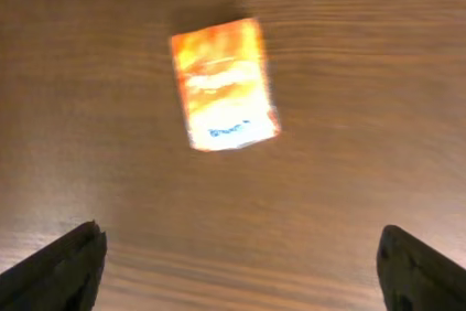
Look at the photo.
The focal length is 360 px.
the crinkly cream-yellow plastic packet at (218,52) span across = 5.4 centimetres
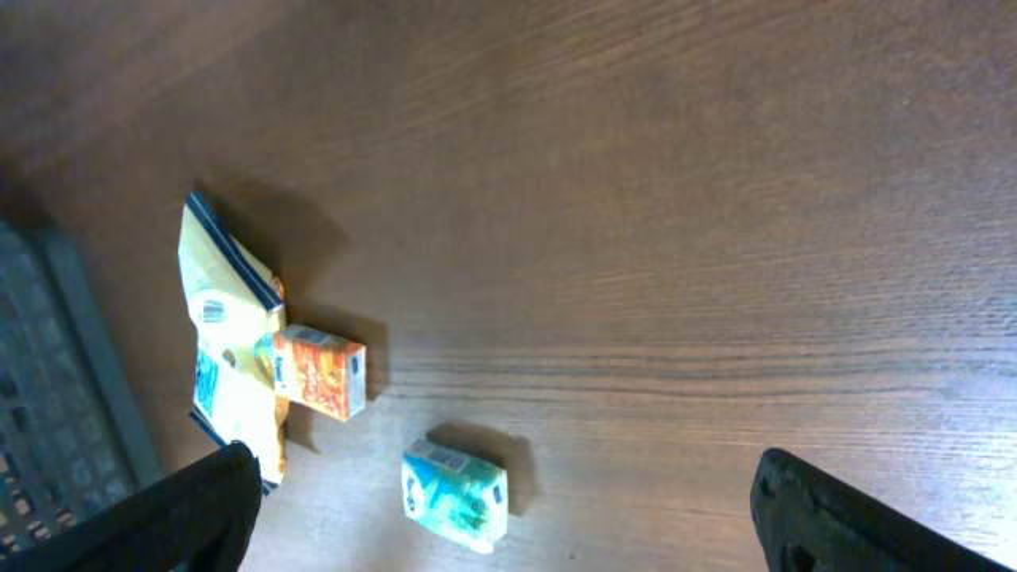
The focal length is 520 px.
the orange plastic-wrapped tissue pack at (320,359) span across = 7.4 centimetres
